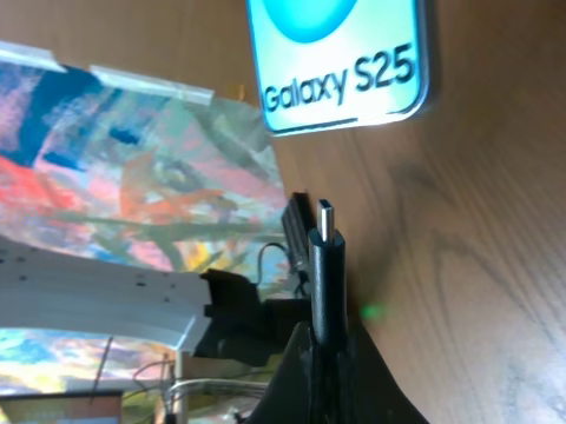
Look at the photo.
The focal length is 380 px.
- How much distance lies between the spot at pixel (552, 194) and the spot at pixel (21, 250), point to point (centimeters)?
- About 39.8 centimeters, straight-line.
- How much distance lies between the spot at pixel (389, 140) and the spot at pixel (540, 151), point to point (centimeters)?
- About 17.2 centimeters, straight-line.
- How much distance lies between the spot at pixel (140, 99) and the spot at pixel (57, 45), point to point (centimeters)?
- About 16.6 centimeters, straight-line.
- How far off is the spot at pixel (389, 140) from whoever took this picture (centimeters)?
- About 39.4 centimeters from the camera.
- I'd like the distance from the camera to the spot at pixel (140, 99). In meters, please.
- Somewhere near 0.831 meters.
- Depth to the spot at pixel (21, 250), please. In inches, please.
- I'd estimate 13.0 inches.
